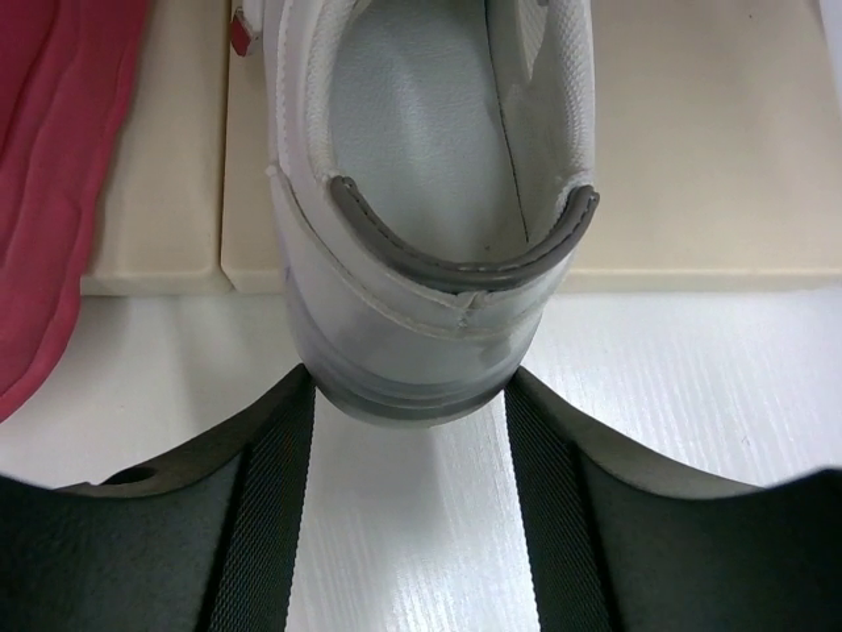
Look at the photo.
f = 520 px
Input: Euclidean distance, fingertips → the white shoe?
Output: 3.4 in
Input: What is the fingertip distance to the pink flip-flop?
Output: 5.0 in
